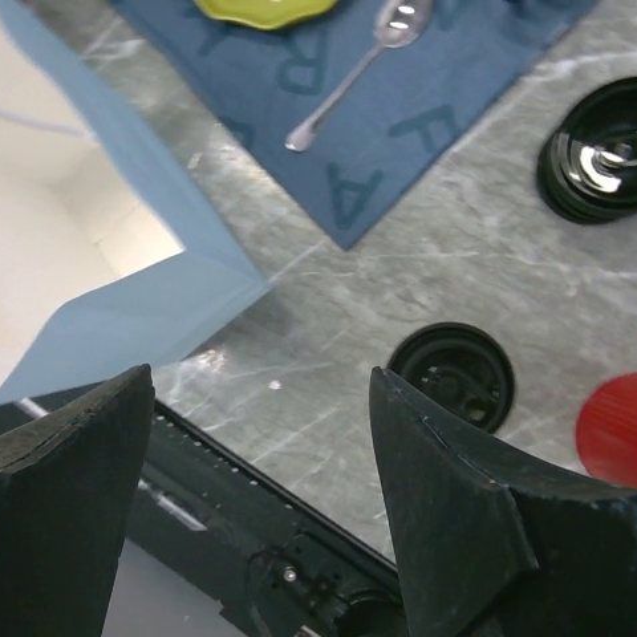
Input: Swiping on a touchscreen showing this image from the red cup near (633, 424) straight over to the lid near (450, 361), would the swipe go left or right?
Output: left
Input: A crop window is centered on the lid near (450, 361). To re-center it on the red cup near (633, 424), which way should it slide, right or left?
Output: right
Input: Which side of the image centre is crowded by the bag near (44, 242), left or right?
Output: left
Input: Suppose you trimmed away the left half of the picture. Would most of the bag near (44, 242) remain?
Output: no
